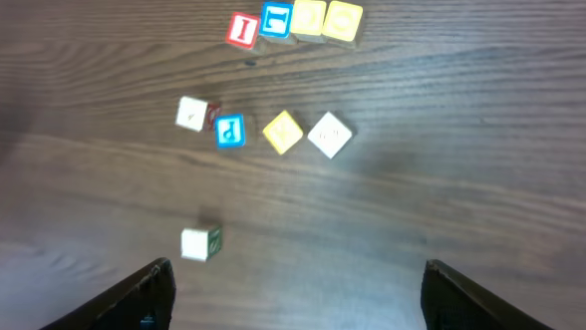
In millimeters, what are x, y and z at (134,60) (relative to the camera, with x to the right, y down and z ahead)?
(-187, -123, 378)

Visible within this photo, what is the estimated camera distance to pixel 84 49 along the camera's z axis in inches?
15.68

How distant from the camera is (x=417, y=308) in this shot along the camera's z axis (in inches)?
12.29

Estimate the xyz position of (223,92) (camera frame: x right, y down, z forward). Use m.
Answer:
(-0.075, -0.079, 0.348)

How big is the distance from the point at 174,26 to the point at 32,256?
388 millimetres

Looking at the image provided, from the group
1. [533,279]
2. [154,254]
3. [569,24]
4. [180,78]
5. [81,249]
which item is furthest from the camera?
[81,249]

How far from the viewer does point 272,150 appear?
1.110 feet

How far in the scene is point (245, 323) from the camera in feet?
1.217

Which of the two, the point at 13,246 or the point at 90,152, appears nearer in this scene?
the point at 90,152

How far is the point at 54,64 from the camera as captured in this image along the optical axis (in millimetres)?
415

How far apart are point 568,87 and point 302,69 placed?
0.226m

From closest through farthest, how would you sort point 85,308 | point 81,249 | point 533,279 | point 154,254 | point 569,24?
point 85,308 → point 569,24 → point 533,279 → point 154,254 → point 81,249

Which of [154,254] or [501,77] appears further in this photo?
[154,254]

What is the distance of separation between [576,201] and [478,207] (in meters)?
0.073

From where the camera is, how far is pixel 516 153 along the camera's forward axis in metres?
0.273

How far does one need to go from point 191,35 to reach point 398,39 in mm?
218

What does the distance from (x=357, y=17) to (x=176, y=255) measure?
1.067 ft

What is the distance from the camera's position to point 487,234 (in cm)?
28.7

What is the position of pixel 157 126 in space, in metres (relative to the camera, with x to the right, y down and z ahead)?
(-0.158, -0.045, 0.377)

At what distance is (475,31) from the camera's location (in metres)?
0.272

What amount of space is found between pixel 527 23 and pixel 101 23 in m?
0.448

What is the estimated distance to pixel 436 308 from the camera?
86 millimetres

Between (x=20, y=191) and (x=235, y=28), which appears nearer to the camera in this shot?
(x=235, y=28)
